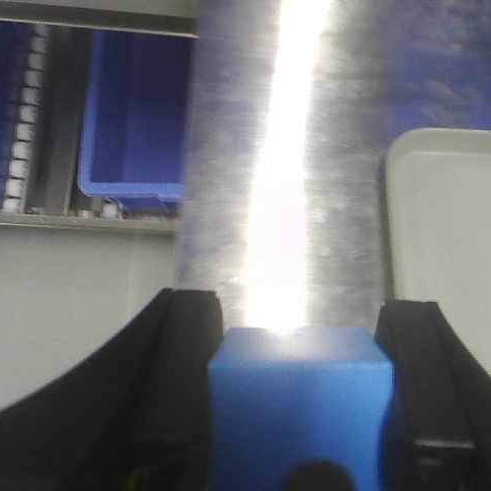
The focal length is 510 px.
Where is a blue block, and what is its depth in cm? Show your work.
Location: (299, 396)
Endpoints: (212, 409), (388, 409)
Apparent size = 388 − 212 = 176 px
Actual size ≈ 3.0 cm
Depth = focal length × actual size ÷ apparent size = 510 × 3.0 ÷ 176 = 8.7 cm
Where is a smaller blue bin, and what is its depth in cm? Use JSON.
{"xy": [137, 97], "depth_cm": 92.0}
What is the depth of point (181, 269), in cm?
30.5
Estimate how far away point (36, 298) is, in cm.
100.3
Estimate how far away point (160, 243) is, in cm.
108.6
